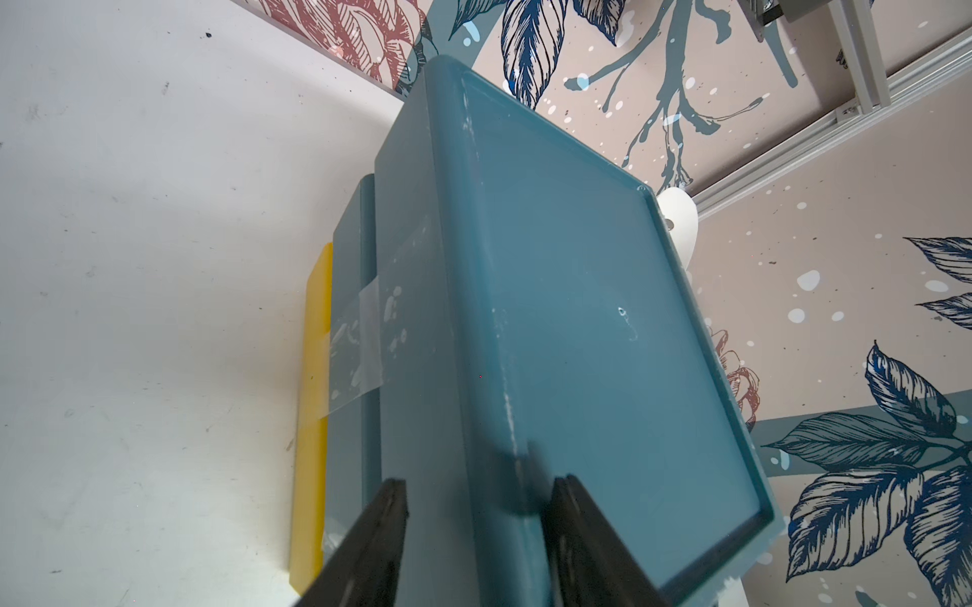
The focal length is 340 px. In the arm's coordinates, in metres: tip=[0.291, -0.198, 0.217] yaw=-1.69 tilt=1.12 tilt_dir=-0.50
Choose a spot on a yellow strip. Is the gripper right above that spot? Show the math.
Yellow strip: at (305, 509)
Spot straight below the gripper: (480, 489)
Gap right in the picture ≈ -0.006 m
Gap up in the picture ≈ -0.006 m
Picture right, in the arm's axes = (cos(yaw), sin(yaw)) = (cos(-1.69), sin(-1.69)) = (-0.119, -0.993)
Picture up, in the arm's axes = (-sin(yaw), cos(yaw)) = (0.993, -0.119)
Move = gap right × picture right + gap up × picture up = -0.006 × (-0.119, -0.993) + (-0.006) × (0.993, -0.119) = (-0.005, 0.007) m
Goal = tip + move = (0.291, -0.198) + (-0.005, 0.007) = (0.286, -0.191) m
Distance to move = √((-0.005)² + 0.007²) = 0.009 m
Lined up (within 0.02 m)? 0.009 < 0.02, so yes
